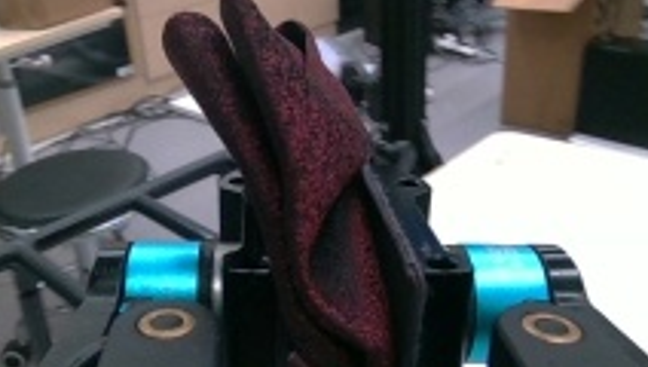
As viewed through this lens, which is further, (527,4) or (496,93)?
(496,93)

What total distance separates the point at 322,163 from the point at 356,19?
12.068ft

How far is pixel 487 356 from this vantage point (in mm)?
79

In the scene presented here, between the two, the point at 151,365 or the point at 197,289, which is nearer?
the point at 151,365

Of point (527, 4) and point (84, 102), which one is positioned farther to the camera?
point (84, 102)

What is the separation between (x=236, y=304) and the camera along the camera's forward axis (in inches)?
3.36

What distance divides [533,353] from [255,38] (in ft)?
0.169

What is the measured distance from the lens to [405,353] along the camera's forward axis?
0.277 ft

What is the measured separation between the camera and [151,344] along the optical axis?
6.8 centimetres

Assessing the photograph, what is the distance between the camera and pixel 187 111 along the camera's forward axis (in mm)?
2809

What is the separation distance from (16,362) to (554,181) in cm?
123.1

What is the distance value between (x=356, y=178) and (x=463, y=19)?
3667 mm

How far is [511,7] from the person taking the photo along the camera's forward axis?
2.190 m

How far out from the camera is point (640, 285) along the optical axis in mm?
496

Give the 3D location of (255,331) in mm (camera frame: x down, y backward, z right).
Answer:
(20, -87, -9)

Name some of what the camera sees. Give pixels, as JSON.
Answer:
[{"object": "dark red bow tie", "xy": [301, 191]}]

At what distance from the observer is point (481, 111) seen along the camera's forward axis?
2.664m

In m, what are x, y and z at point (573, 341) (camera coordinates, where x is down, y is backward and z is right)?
(0.017, -0.073, 0.026)
